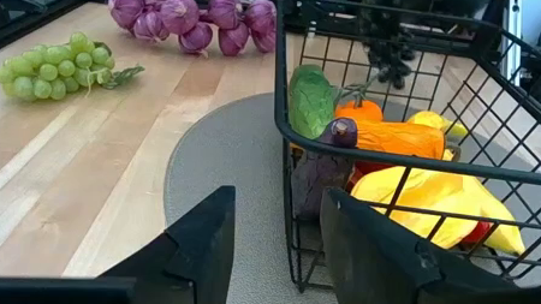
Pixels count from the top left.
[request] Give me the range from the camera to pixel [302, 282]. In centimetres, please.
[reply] about 26.2 centimetres
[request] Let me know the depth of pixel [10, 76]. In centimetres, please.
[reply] about 36.6 centimetres
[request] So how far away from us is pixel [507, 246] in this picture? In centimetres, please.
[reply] about 28.6 centimetres
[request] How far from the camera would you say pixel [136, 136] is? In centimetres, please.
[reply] about 38.2 centimetres
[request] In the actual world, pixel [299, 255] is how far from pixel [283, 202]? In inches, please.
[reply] about 2.8 inches
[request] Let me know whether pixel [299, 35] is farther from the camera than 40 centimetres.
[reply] yes
